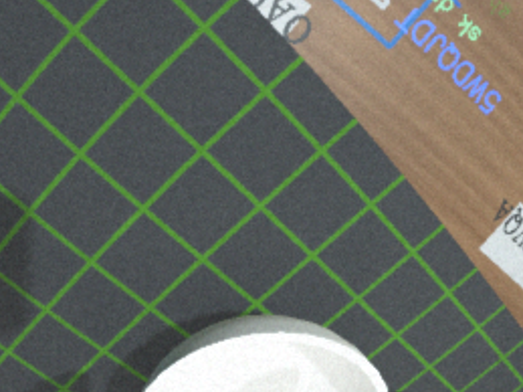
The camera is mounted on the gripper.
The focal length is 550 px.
camera to pixel <461, 192> distance pls
Answer: 0.181 metres
How far are pixel <354, 1> and pixel <423, 49> from each other?
Answer: 0.027 metres
Could you tell me how far apart pixel <288, 292> and pixel <461, 192> really are?
Answer: 0.069 metres
What's the depth of pixel <123, 235> in this frame?
Answer: 0.170 metres
